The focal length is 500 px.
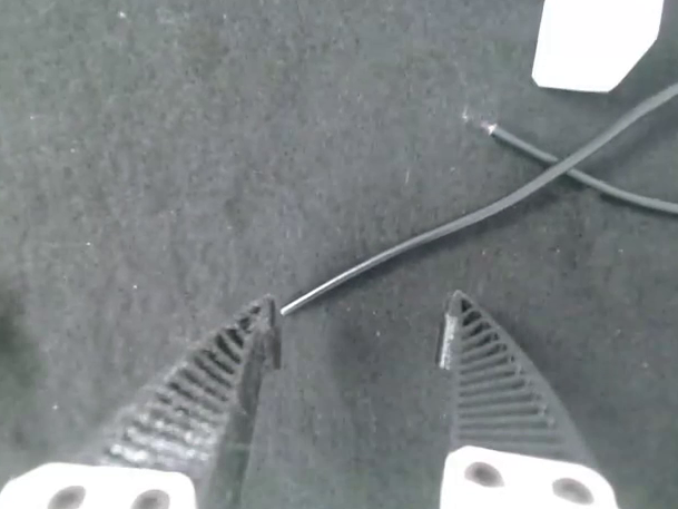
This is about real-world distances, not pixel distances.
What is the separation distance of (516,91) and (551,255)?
0.043 metres

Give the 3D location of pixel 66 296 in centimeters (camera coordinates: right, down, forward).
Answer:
(-7.9, 1.2, 14.5)

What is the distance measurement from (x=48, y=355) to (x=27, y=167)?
0.181ft

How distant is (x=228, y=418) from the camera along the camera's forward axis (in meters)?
0.088

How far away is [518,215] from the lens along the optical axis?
0.132 metres

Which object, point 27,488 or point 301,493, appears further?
point 301,493

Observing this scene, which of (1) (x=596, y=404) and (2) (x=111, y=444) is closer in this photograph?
(2) (x=111, y=444)

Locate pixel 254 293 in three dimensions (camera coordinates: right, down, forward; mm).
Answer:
(-23, 11, 139)

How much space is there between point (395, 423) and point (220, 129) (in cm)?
9.3

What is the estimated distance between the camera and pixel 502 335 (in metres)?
0.105

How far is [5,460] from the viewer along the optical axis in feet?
0.483

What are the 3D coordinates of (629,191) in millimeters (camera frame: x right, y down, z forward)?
(73, -16, 129)

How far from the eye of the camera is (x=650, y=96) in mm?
128

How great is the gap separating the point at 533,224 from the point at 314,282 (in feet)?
0.194

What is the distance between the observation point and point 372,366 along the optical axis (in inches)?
5.34

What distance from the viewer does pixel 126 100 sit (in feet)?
0.470

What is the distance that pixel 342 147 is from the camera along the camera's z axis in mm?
137

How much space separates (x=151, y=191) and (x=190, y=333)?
0.137 ft

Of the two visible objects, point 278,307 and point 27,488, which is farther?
point 278,307

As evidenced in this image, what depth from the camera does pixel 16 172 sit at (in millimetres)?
147
